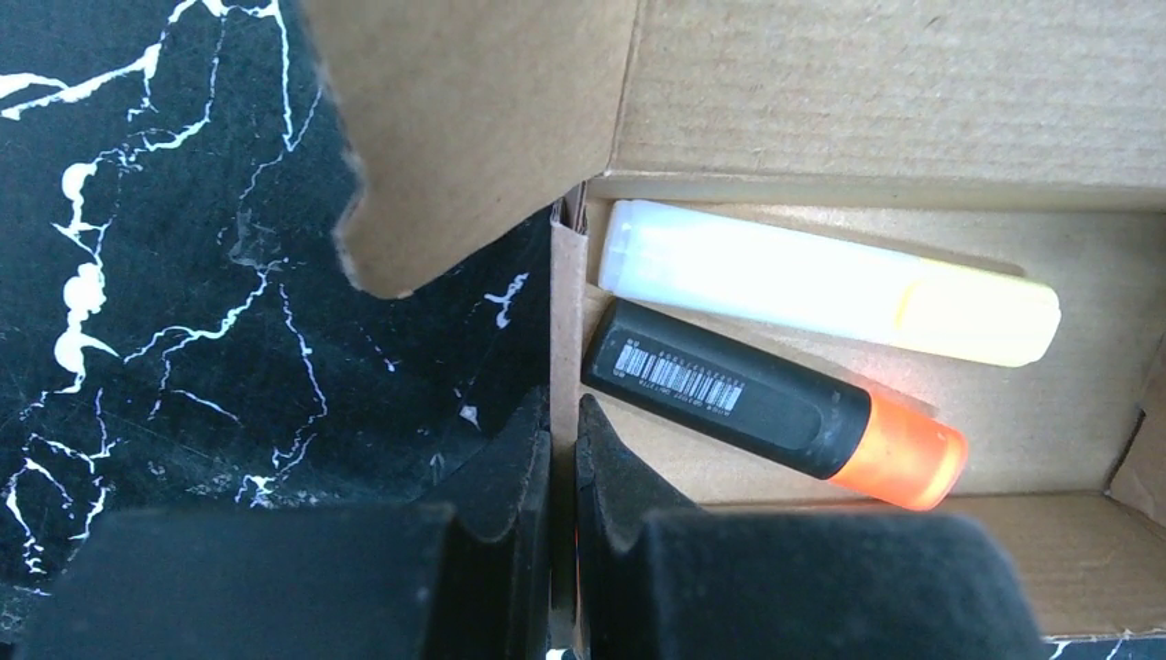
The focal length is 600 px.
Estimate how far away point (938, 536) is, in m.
0.033
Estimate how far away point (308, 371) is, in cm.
15.6
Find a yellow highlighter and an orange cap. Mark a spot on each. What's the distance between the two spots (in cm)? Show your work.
Yellow highlighter: at (690, 260), depth ≈ 14.4 cm
Orange cap: at (905, 466), depth ≈ 16.0 cm
Gap in the image plane ≈ 8.2 cm
Depth gap = 16.0 - 14.4 = 1.6 cm
Straight-line distance = √(gap in the image plane² + depth gap²) = √(8.2² + 1.6²) = 8.4 cm
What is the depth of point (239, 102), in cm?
13.4
